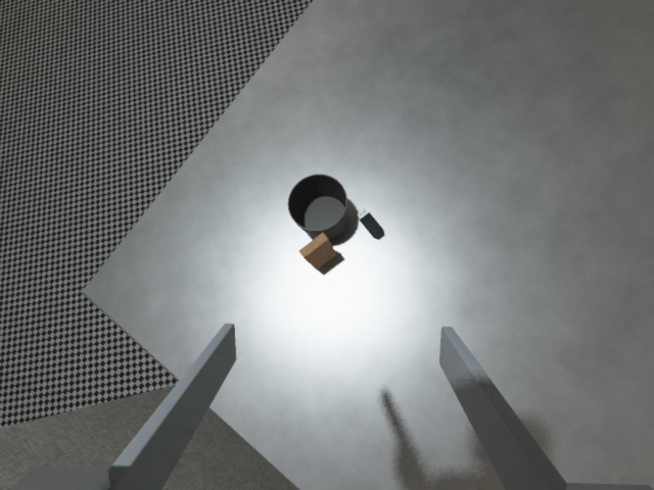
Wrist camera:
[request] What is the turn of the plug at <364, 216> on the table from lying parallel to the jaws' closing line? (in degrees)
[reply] 53
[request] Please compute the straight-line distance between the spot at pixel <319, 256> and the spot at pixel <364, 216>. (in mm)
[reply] 92
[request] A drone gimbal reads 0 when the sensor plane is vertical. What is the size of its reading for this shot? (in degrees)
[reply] 74
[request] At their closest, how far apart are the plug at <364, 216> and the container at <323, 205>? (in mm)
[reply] 12
